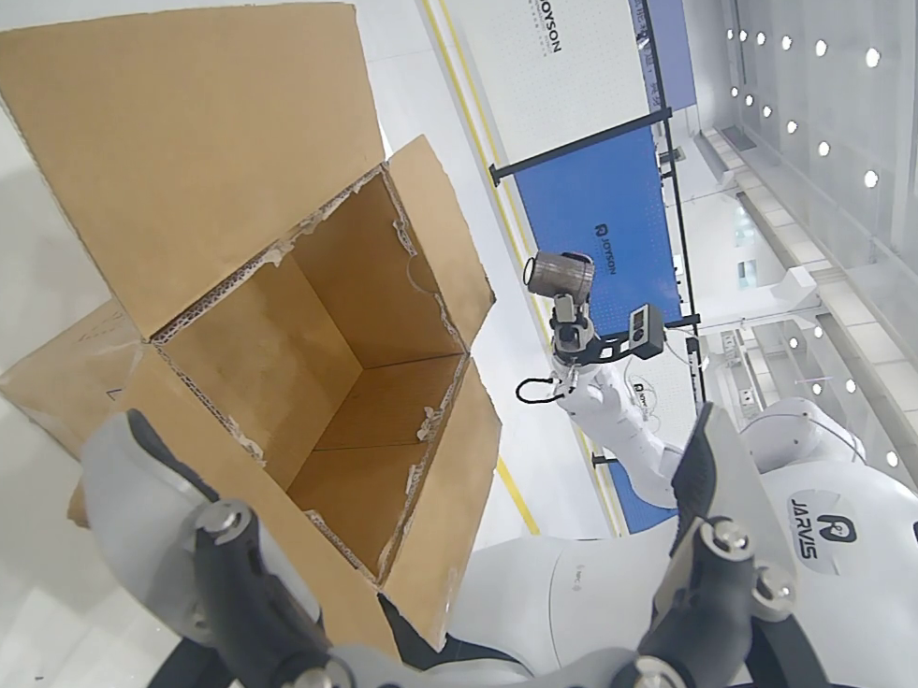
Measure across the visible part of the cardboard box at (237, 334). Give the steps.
True size ≈ 42.4 cm
Edges: (42, 348), (483, 318)
Apparent size = √((483 − 42)² + (348 − 318)²) = 442 px
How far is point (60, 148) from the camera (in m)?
0.149
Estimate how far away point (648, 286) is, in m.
3.158
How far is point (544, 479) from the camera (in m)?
3.045
